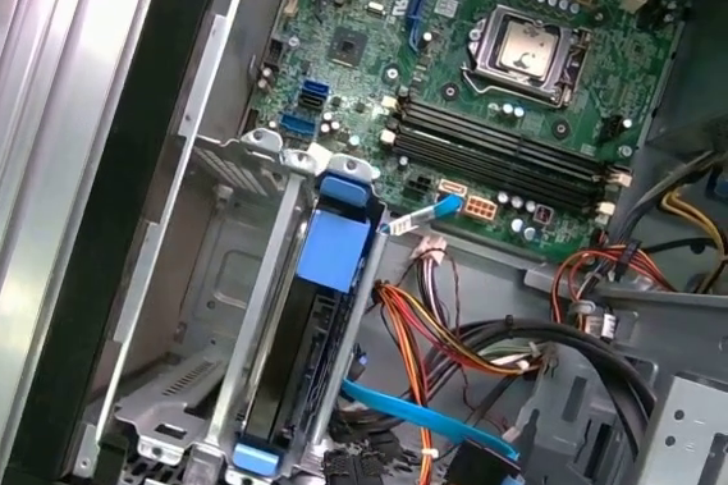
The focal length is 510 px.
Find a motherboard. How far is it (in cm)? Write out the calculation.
Position in the image: (499, 87)
Opposite edges: (282, 5), (645, 126)
Span in the image = √((645 − 282)² + (126 − 5)²) = 383 px
Real span ≈ 24.8 cm
Depth = focal length × real span ÷ span in the image = 510 × 24.8 ÷ 383 = 33.0 cm
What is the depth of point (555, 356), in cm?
28.8
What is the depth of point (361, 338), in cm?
34.0
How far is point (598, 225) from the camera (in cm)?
32.7
